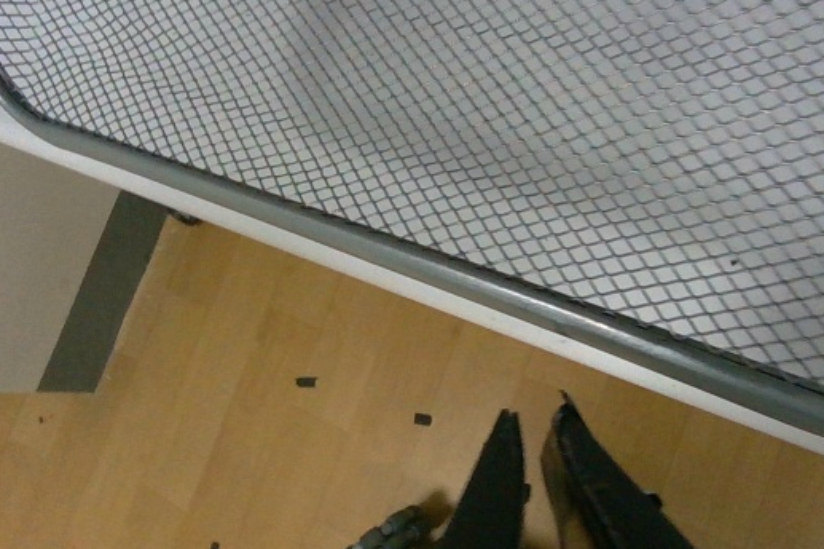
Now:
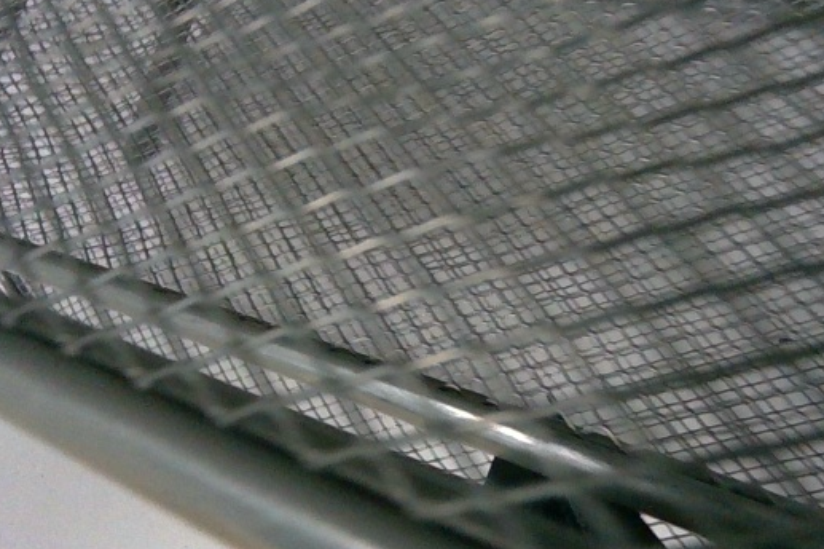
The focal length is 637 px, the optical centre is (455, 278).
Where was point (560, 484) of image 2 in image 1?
on the gripper
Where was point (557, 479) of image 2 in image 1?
on the gripper
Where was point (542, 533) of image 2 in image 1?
on the gripper
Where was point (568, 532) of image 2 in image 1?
on the gripper
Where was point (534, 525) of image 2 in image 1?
on the gripper
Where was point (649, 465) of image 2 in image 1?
on the gripper
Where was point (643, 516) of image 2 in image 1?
on the gripper
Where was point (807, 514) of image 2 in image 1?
on the gripper
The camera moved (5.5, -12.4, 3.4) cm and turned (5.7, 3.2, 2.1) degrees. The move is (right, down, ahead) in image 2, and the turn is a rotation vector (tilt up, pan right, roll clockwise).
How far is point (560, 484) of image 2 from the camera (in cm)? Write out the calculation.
Match in image 1: it moves with the camera, so can't triangulate
Depth by eye: about 7.9 cm
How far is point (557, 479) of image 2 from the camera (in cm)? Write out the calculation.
Match in image 1: it moves with the camera, so can't triangulate
Depth by eye: about 7.9 cm
